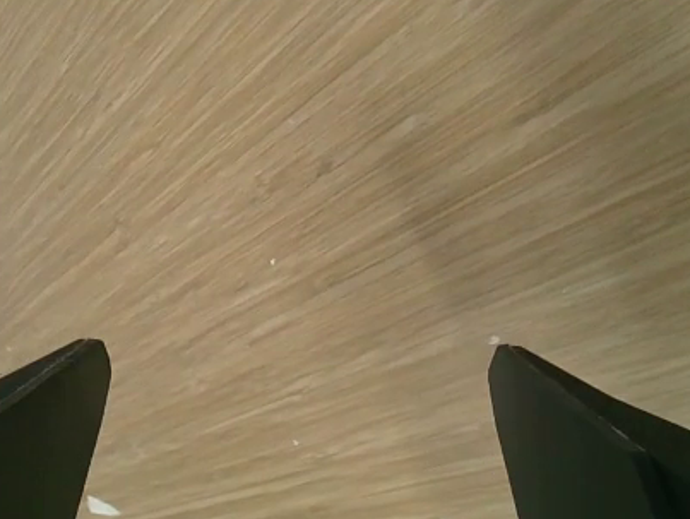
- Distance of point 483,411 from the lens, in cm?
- Approximately 23.8 cm.
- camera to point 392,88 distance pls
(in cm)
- Point 392,88 sits about 23.7 cm away.
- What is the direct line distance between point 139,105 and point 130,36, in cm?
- Around 3.2 cm, point to point.
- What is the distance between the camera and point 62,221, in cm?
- 37.9 cm, roughly.
